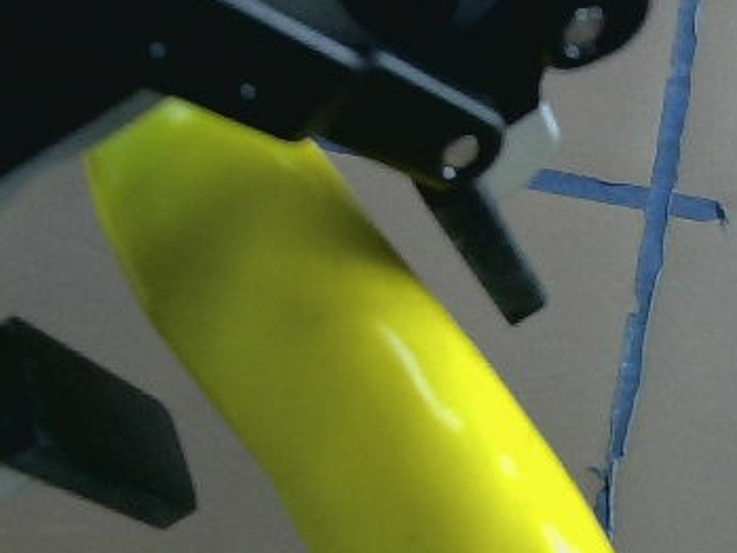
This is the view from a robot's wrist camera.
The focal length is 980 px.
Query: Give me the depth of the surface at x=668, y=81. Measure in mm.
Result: approx. 388 mm
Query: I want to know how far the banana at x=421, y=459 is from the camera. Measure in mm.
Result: approx. 120 mm
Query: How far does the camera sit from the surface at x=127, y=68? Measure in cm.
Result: approx. 9.2 cm
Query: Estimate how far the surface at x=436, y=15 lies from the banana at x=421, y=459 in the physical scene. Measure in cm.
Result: approx. 5.5 cm
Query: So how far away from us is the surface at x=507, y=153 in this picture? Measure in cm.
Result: approx. 12.6 cm
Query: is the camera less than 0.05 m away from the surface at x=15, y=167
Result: no
